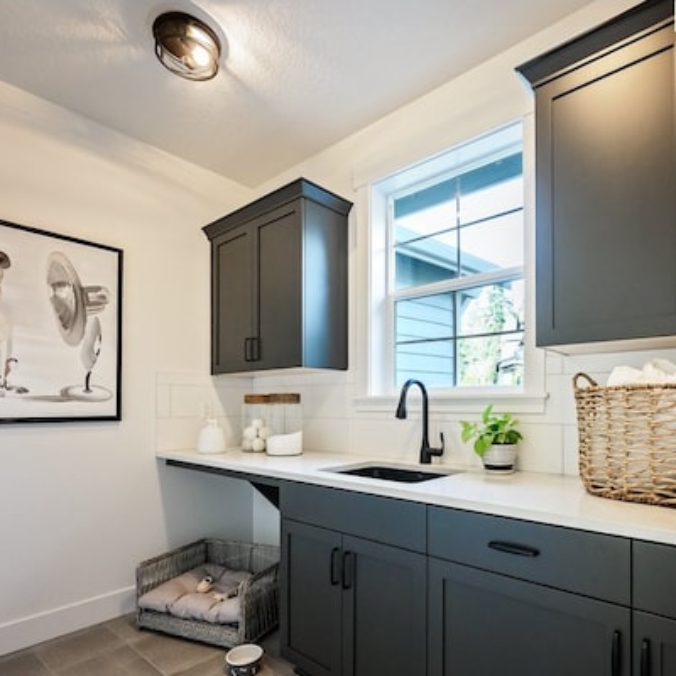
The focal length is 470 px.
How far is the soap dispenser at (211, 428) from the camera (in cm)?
275.9
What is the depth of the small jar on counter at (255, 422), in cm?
298.1
